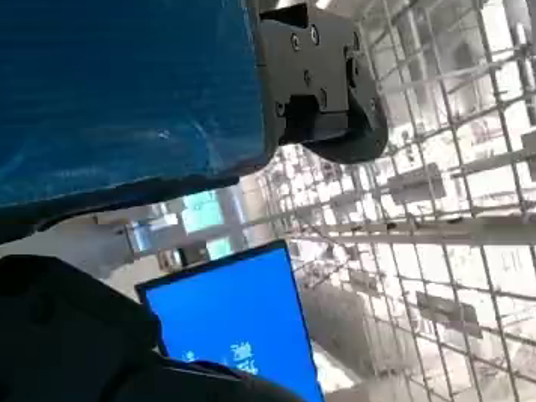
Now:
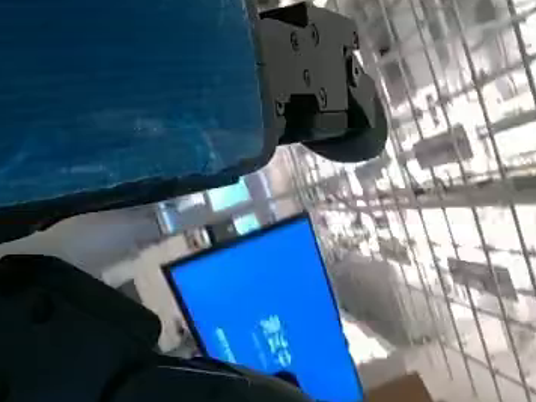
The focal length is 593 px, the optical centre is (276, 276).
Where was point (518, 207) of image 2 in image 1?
[487, 246]
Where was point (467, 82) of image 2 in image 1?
[443, 122]
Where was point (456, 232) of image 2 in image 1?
[426, 268]
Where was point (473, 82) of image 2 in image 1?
[449, 123]
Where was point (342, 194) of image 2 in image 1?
[316, 224]
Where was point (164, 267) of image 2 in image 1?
[139, 287]
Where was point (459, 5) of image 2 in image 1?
[439, 49]
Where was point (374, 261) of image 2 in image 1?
[343, 291]
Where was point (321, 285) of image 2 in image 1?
[294, 313]
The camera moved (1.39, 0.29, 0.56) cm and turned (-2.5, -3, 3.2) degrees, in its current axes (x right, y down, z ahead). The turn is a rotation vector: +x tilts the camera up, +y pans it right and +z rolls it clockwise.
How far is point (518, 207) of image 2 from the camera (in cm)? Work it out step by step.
In image 1: (487, 246)
Lens distortion: small
Corrected for the turn = (487, 246) rotated by (2.5, 3, -3.2) degrees = (521, 206)
Shift in x = 521 − 518 = 3 px, too small to triangulate
Depth by eye ≈ 412.4 cm
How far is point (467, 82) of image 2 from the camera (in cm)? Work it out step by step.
In image 1: (443, 122)
Lens distortion: small
Corrected for the turn = (443, 122) rotated by (2.5, 3, -3.2) degrees = (470, 81)
Shift in x = 470 − 467 = 3 px, too small to triangulate
Depth by eye ≈ 417.5 cm
